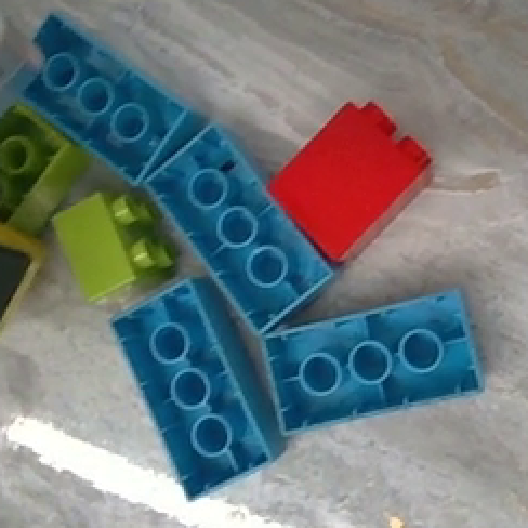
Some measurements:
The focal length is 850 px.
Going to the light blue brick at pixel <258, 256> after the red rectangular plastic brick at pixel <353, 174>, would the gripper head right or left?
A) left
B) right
A

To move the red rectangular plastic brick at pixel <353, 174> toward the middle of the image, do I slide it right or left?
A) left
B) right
A

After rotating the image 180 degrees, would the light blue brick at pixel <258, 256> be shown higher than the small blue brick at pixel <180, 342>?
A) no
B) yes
A

